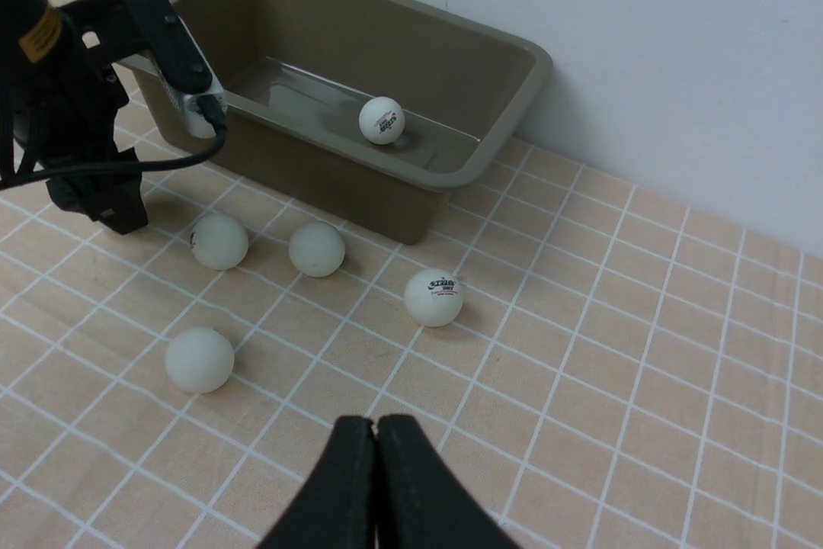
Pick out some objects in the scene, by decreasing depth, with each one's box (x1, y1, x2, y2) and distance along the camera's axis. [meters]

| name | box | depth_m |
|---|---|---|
| brown storage bin | [123, 0, 552, 244] | 0.676 |
| white ping pong ball | [359, 97, 405, 145] | 0.587 |
| white ping pong ball | [289, 221, 345, 278] | 0.475 |
| white ping pong ball | [191, 214, 248, 271] | 0.470 |
| white ping pong ball | [404, 269, 463, 327] | 0.452 |
| white ping pong ball | [165, 328, 234, 393] | 0.401 |

